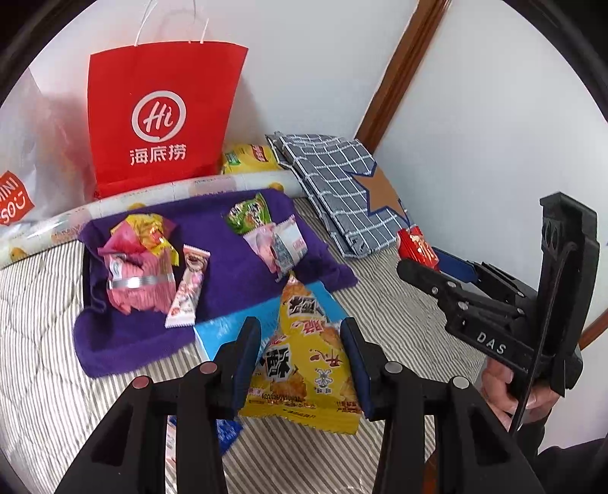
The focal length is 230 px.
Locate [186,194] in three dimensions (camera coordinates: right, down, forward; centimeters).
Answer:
(-17.6, -10.7, 32.0)

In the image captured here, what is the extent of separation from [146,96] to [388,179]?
2.138 ft

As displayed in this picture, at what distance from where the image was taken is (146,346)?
6.94 inches

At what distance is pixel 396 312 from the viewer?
1.178 ft

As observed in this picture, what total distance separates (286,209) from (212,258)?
0.490 ft

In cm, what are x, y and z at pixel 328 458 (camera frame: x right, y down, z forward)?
(3.1, 21.3, 18.7)

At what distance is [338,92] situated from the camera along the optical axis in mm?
480

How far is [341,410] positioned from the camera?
7.1 centimetres

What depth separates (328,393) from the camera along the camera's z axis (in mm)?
76

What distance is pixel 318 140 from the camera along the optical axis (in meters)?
0.521

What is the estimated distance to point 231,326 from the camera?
0.200 m

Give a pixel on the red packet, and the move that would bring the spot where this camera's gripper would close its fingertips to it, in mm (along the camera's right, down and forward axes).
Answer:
[416, 247], offset (93, -47, 38)

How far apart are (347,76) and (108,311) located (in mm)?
682

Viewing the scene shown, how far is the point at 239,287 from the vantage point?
11.53 inches

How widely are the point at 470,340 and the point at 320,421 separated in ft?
0.320

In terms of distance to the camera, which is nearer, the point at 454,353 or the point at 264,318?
the point at 264,318

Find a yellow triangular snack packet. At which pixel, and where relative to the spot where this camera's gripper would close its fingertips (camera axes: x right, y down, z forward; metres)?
(304,357), offset (0.002, 0.003, -0.042)

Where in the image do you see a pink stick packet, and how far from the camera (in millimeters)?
(188, 293), 237 millimeters

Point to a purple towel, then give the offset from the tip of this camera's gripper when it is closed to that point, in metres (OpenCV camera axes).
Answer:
[228, 266], offset (-0.097, -0.030, 0.177)

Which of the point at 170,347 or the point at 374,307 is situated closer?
the point at 170,347

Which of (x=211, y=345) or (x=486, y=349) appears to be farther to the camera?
(x=211, y=345)
